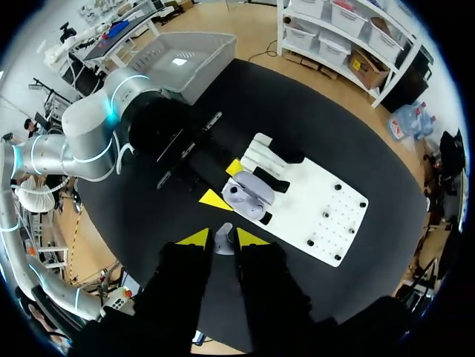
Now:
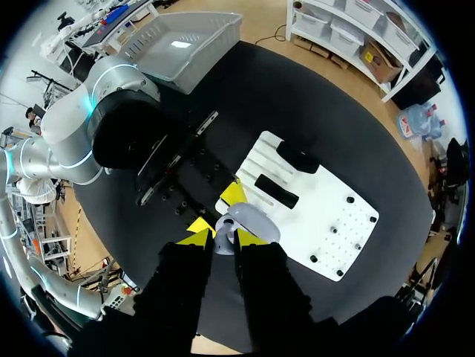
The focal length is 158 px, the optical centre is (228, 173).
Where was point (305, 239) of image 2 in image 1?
[300, 224]
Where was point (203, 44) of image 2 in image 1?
[205, 61]
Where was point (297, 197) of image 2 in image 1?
[288, 183]
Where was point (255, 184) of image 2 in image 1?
[253, 173]
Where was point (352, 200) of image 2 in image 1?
[339, 187]
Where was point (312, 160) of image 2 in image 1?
[299, 153]
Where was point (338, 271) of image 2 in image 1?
[336, 256]
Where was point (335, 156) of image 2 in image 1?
[320, 151]
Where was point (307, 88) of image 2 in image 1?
[293, 97]
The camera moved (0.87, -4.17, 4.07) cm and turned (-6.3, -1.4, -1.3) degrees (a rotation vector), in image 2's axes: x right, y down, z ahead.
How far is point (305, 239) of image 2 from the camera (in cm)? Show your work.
In image 1: (300, 224)
Lens distortion: too large to triangulate
Depth by eye ≈ 22.3 cm
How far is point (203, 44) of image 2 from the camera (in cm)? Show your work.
In image 1: (205, 61)
Lens distortion: too large to triangulate
Depth by eye ≈ 21.1 cm
